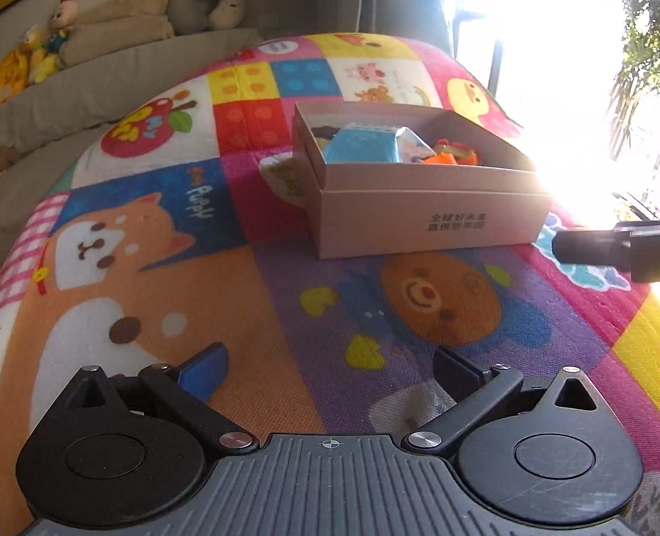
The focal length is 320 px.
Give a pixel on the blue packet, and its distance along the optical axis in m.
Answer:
(361,147), 0.237 m

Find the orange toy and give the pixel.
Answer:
(451, 157)

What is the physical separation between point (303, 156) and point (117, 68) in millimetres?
1092

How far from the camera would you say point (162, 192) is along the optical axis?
0.289 m

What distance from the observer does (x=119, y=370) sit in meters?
0.138

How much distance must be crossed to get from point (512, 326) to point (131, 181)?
0.393 meters

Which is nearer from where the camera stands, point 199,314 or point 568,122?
point 199,314

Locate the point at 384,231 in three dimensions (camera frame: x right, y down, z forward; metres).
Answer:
(0.036, -0.024, 0.207)

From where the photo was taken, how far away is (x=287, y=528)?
3.7cm

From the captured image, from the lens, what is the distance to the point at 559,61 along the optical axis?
1.461 m

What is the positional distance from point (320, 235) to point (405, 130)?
0.469ft

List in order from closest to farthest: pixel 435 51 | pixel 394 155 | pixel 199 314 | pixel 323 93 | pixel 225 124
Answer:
pixel 199 314 → pixel 394 155 → pixel 225 124 → pixel 323 93 → pixel 435 51

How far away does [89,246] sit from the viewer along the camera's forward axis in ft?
0.708

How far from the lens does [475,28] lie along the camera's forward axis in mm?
2152

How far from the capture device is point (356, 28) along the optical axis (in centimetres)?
68.3

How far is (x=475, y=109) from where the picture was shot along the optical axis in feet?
1.762

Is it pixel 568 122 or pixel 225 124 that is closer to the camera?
pixel 225 124

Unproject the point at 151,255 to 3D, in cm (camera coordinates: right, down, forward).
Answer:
(-13.4, -1.0, 21.4)

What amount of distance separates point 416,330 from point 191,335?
126 mm
